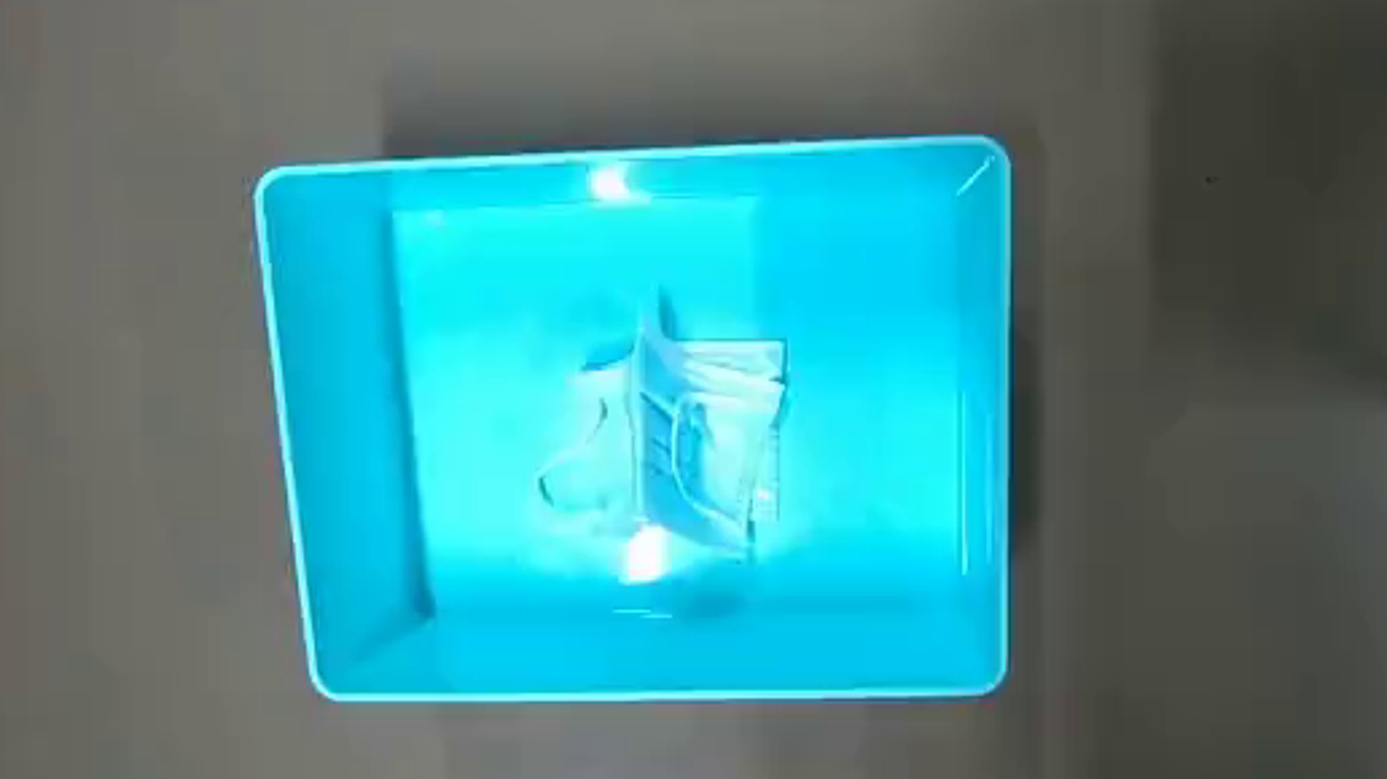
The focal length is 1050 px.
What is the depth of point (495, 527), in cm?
56.7
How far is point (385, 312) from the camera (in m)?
0.54
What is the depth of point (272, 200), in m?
0.45
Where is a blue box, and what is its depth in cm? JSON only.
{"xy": [530, 519], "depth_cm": 56.6}
